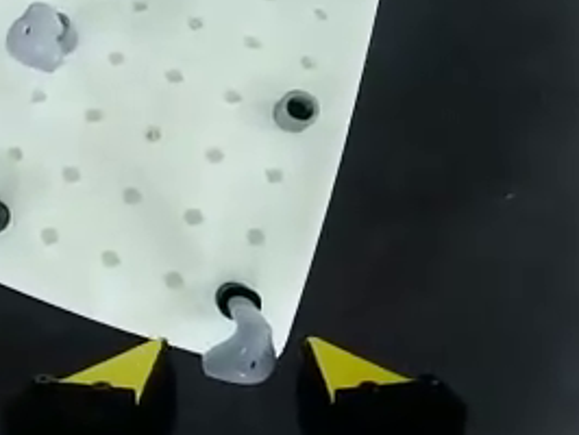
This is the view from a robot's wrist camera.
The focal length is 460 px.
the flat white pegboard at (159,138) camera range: 13.5 centimetres.
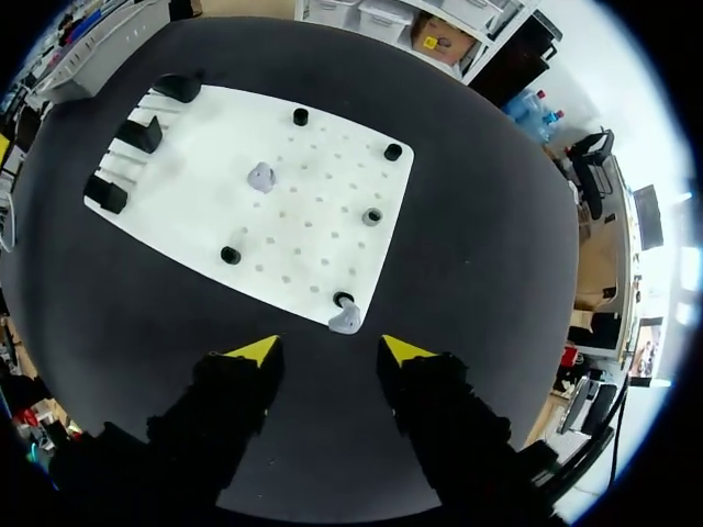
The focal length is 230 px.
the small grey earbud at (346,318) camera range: 12.2 centimetres.
